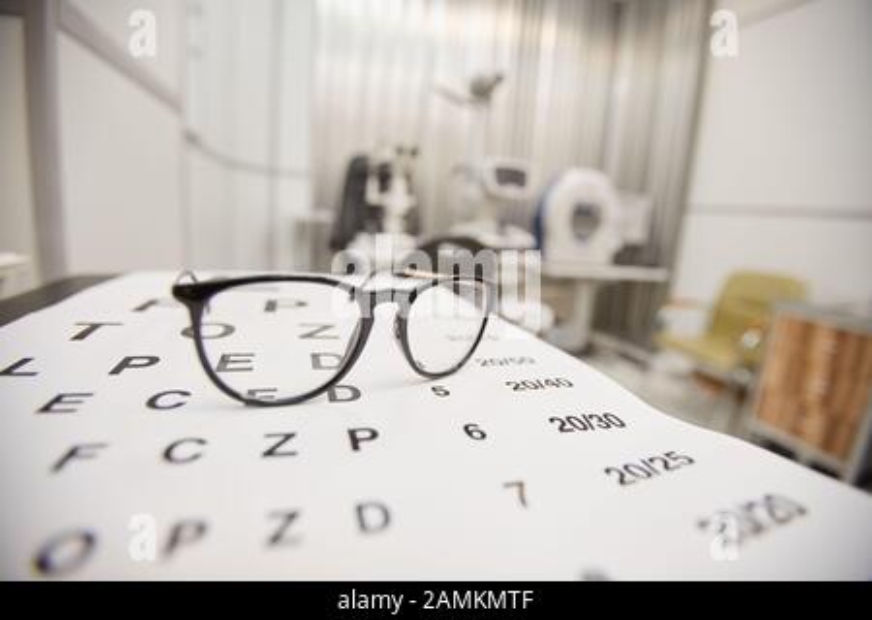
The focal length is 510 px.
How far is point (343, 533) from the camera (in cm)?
14.2
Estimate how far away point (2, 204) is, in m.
0.326
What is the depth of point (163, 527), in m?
0.138
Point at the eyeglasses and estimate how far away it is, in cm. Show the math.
Position in the image: (324, 330)
Endpoints: (196, 338), (491, 310)
Size in pixels = √((491 − 196)² + (338 − 310)²) = 296 px
Physical size ≈ 14.8 cm
Distance from the camera = focal length × physical size ÷ size in pixels = 510 × 14.8 ÷ 296 = 25.5 cm
